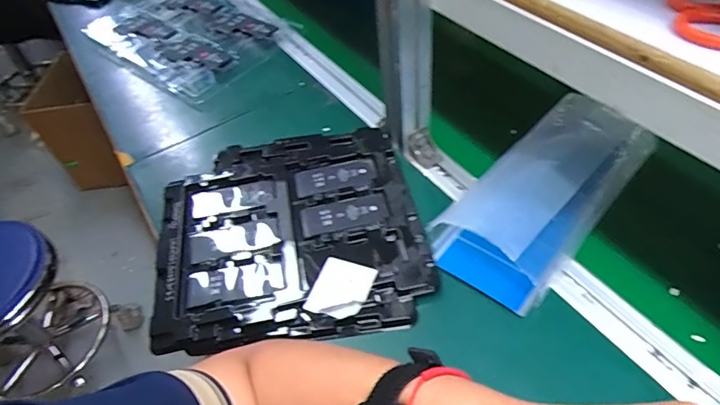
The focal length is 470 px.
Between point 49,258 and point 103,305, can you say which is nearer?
point 49,258

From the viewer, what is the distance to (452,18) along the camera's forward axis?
1.520 feet

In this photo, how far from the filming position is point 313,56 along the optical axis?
2.467 feet

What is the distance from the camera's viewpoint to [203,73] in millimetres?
709

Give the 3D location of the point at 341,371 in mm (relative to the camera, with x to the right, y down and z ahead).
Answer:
(-12, 103, 288)

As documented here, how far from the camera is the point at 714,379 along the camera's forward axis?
1.273 feet

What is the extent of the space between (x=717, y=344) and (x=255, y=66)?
25.65 inches

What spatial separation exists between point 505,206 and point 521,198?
0.019 metres

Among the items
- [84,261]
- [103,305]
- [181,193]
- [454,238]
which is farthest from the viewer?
[84,261]

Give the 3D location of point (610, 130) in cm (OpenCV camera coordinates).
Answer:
(26.7, -7.7, 50.3)

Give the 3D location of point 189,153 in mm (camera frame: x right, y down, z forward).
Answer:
(-221, -63, 613)

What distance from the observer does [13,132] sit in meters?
1.650

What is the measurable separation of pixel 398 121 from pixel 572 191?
0.204m

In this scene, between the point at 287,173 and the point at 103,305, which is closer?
the point at 287,173

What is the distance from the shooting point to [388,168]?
54.1cm

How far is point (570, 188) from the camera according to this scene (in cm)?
45.6

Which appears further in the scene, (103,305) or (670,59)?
(103,305)

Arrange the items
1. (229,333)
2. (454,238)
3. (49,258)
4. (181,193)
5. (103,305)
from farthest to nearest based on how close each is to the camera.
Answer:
(103,305)
(49,258)
(181,193)
(454,238)
(229,333)

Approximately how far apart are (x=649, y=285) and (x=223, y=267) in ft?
1.347

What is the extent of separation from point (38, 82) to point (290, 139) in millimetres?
1511

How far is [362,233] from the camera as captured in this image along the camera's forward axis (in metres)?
0.494

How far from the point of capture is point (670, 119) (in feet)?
1.246

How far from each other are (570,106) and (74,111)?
1315 mm
